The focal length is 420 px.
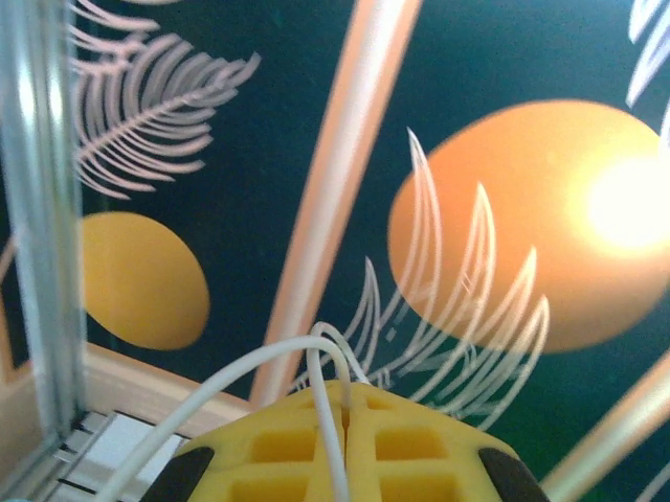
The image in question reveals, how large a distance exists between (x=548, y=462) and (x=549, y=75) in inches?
15.80

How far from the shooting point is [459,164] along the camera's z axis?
1.058ft

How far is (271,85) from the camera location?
322 mm

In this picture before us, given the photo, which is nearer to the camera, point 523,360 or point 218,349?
point 523,360

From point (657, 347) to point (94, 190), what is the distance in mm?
540

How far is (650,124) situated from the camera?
0.285 meters

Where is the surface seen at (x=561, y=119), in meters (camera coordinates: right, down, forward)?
(0.164, -0.096, 0.294)

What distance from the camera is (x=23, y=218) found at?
38.6 cm

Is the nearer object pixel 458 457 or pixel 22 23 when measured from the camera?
pixel 458 457

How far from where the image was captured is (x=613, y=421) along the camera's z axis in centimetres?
40.8

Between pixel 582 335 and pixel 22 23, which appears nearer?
pixel 22 23

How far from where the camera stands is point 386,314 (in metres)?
0.402

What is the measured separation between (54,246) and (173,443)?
0.981ft

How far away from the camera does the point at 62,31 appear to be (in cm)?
32.8

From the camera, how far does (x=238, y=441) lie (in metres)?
0.066

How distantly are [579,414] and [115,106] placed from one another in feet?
1.727

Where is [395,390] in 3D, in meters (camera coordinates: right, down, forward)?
(0.067, 0.148, 0.446)
